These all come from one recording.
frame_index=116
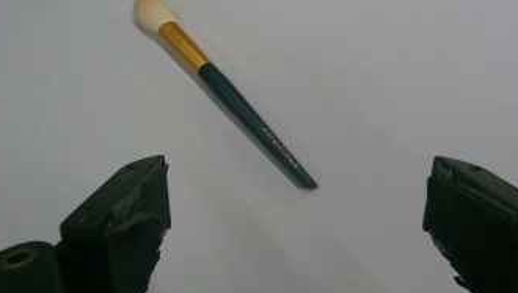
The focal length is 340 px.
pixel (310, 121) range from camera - 8 inches.
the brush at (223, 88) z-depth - 8 inches.
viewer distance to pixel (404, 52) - 10 inches.
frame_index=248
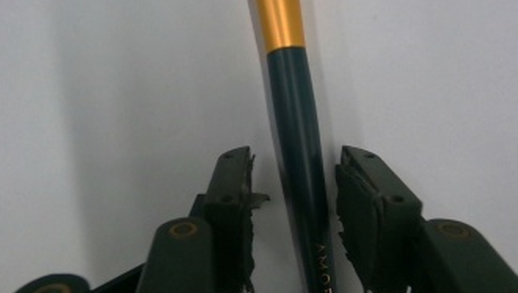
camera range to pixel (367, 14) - 4 inches.
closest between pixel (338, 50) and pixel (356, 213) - Pixel (356, 213).
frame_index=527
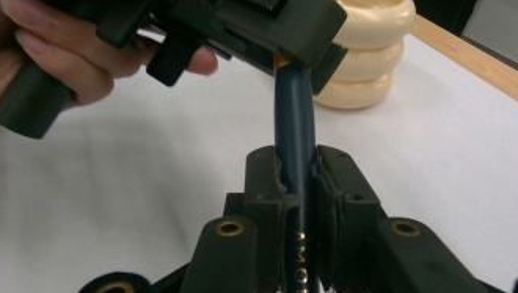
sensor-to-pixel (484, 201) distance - 10 inches.
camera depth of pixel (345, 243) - 3 inches.
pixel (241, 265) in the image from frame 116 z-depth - 7 inches.
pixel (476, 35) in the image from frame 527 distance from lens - 77 inches.
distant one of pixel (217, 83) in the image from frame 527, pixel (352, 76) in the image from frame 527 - Pixel (217, 83) in the image from frame 527.
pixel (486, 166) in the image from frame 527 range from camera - 11 inches.
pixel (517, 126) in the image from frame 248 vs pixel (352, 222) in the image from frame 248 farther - Pixel (517, 126) in the image from frame 248.
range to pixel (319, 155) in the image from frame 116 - 8 inches.
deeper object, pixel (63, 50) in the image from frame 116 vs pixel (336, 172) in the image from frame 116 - Pixel (63, 50) in the image from frame 116.
